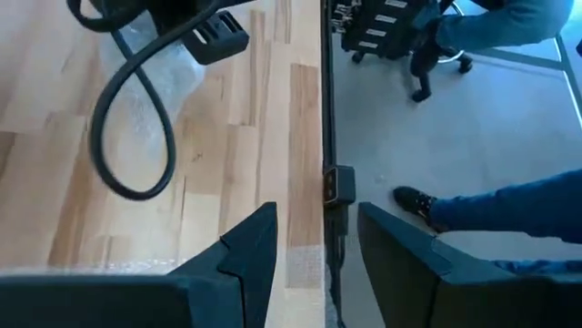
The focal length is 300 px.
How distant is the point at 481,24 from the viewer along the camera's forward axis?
102.6 centimetres

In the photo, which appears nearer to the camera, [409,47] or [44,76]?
[44,76]

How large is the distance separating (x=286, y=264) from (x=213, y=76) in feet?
0.930

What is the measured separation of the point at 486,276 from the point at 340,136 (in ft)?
4.261

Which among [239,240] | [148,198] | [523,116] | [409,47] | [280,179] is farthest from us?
[523,116]

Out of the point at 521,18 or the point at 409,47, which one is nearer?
the point at 521,18

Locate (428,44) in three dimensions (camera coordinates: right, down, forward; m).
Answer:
(0.600, -0.540, 1.294)

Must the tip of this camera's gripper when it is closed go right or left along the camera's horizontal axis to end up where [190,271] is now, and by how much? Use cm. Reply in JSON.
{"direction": "left", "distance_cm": 3.1}

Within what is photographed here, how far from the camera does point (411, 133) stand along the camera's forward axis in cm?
141.5

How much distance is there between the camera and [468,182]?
1387 millimetres

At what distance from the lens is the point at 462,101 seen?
153.5 cm

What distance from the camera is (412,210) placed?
127.0cm

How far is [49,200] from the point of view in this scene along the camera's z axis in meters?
0.336

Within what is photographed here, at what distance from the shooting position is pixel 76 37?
0.403 metres

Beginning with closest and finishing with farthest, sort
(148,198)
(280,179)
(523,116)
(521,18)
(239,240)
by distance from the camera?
(239,240)
(148,198)
(280,179)
(521,18)
(523,116)

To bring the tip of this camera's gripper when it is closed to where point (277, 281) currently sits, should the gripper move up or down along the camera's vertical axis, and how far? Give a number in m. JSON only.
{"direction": "down", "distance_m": 0.123}

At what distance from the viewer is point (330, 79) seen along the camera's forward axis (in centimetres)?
47.4

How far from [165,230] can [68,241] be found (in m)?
0.102

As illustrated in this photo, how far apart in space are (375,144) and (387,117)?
6.60 inches

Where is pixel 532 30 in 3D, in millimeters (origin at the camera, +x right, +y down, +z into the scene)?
(744, -422, 907)

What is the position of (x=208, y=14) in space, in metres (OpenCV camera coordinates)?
(-0.074, -0.133, 0.256)

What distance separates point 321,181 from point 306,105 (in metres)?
0.121

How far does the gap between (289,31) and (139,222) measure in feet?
1.203

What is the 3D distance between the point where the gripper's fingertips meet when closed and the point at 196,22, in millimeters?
223

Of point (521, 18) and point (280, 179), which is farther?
point (521, 18)

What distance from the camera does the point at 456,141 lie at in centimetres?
144.8

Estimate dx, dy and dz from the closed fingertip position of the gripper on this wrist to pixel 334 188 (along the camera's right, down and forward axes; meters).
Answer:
(0.042, 0.008, 0.266)
